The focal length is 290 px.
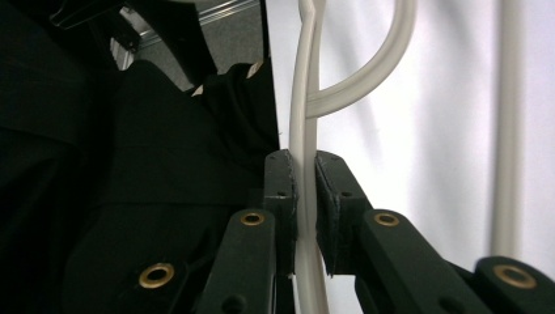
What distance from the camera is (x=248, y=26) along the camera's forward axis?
1.300 meters

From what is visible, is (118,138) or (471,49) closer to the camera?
(471,49)

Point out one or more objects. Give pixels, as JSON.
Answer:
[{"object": "thin pale strip", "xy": [305, 98]}]

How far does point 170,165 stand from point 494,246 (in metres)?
0.256

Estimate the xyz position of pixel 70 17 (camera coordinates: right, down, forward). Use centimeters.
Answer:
(-27.9, -18.8, 38.1)

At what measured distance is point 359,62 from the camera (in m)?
0.228

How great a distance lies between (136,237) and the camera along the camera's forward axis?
0.794 feet

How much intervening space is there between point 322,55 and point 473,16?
0.376 ft

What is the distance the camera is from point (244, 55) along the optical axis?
1.239m

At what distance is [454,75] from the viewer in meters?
0.200

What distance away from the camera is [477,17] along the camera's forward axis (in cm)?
21.2

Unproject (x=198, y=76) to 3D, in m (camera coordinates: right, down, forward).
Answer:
(-0.155, -0.158, 0.560)

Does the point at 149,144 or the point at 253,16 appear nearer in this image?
the point at 149,144

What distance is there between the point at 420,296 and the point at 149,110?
0.320 meters

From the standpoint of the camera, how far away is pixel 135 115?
0.308 m

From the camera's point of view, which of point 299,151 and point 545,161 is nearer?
point 299,151

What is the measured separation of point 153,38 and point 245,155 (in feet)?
4.937

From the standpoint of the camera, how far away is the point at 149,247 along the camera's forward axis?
0.239 meters
